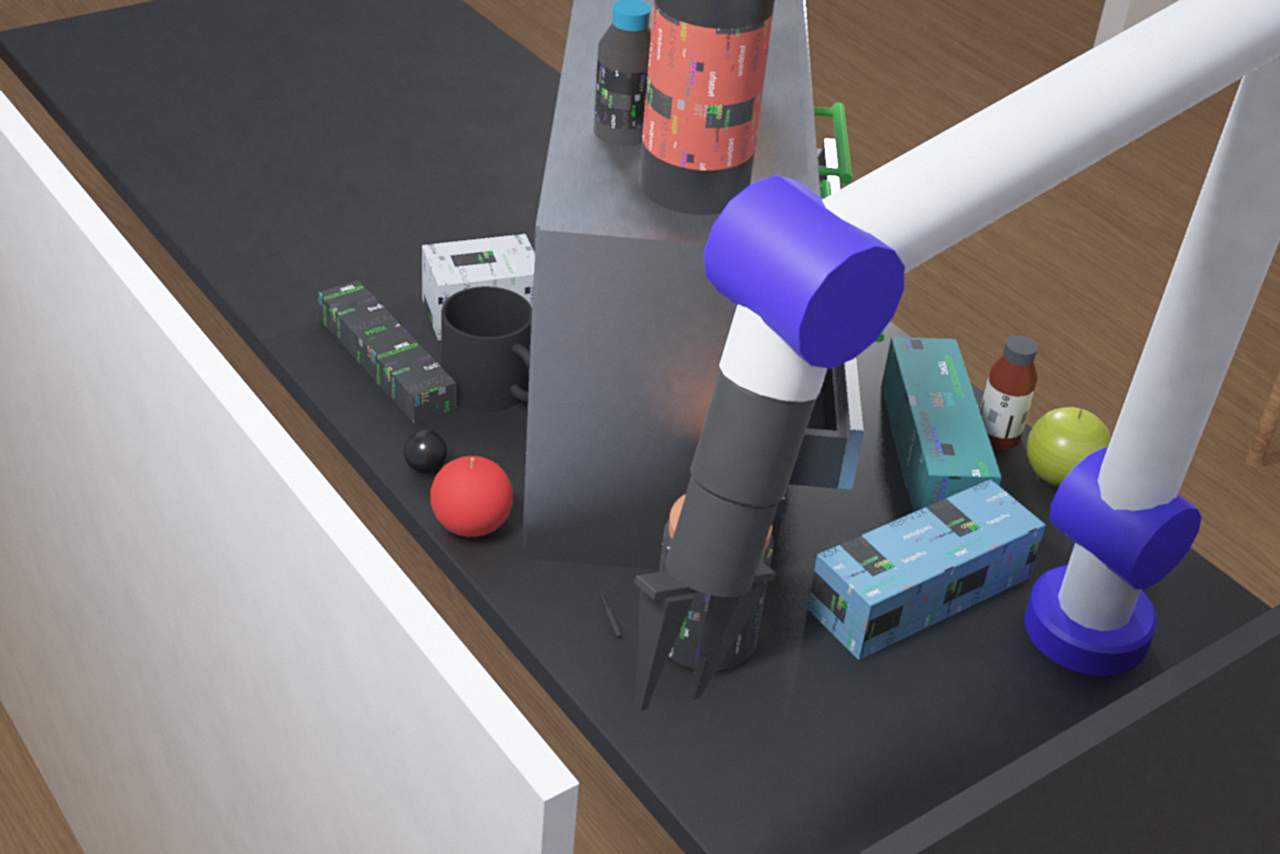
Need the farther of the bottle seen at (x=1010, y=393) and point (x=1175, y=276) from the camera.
The bottle seen at (x=1010, y=393)

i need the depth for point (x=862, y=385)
1.72 metres

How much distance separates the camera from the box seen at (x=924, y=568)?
1.41 metres

